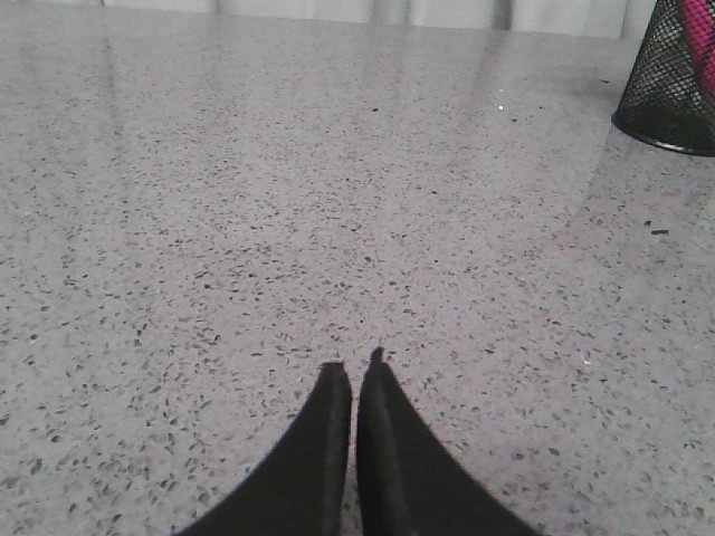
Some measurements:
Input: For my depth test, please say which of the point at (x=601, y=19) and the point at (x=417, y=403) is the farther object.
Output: the point at (x=601, y=19)
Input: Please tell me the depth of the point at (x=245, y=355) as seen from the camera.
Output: 7.2 inches
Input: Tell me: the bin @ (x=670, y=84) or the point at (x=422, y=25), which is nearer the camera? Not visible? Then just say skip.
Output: the bin @ (x=670, y=84)
